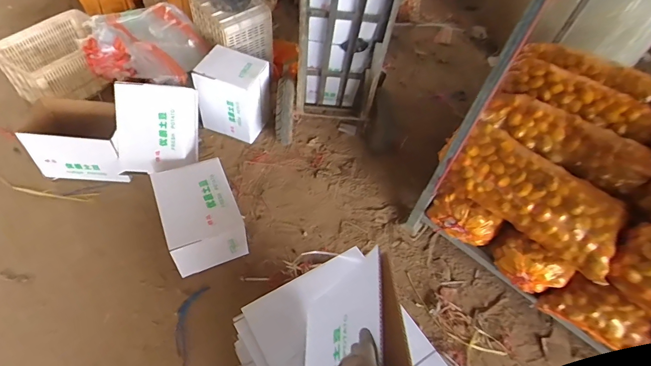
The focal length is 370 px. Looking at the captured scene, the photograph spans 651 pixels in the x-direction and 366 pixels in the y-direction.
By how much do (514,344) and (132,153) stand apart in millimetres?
1670

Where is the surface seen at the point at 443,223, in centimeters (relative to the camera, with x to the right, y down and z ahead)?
(45.5, 15.6, 142.1)

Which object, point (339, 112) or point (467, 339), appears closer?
point (467, 339)

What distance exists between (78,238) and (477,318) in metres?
1.612

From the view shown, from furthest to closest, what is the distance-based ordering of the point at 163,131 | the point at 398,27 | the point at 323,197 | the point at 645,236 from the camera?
the point at 398,27 > the point at 323,197 > the point at 163,131 > the point at 645,236

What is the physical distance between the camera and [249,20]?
1740 mm

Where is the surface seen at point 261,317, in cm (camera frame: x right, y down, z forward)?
(-17.5, 36.7, 101.0)

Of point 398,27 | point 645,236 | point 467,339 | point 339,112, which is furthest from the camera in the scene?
point 398,27

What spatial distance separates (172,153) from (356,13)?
96.7 centimetres

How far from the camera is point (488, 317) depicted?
4.613 feet

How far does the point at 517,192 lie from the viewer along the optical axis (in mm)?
1186

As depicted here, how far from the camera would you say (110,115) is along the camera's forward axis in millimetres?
1502

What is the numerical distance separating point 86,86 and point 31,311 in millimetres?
1099

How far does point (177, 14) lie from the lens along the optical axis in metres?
1.900

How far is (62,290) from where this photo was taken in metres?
1.381

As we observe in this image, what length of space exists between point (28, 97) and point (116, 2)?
2.457 ft

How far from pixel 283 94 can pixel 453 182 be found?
83.4cm

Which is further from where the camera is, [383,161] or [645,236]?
[383,161]

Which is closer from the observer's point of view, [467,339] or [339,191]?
[467,339]

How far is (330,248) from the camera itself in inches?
61.35

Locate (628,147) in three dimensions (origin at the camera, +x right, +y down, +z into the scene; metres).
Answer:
(0.951, -0.112, 1.161)

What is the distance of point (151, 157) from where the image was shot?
1.540m

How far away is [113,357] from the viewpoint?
1.286m
